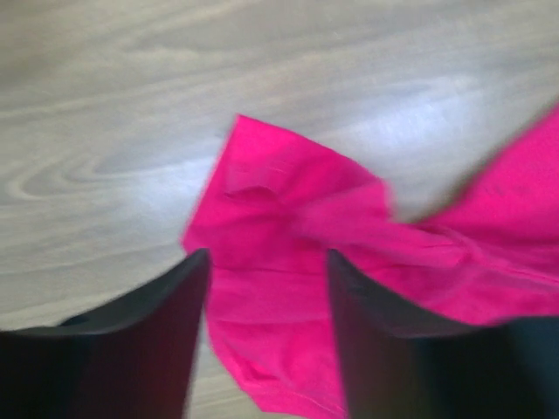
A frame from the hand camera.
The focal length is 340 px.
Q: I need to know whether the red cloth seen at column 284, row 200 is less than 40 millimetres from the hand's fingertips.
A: no
